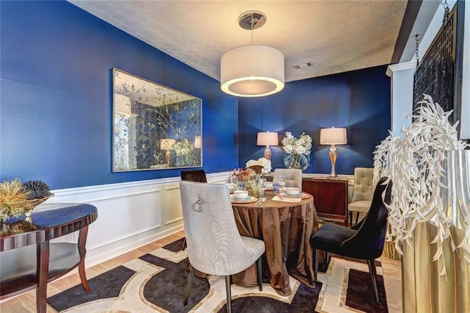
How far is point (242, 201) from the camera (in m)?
2.045
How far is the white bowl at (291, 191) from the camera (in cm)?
224.4
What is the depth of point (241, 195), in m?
2.084
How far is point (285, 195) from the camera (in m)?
2.240
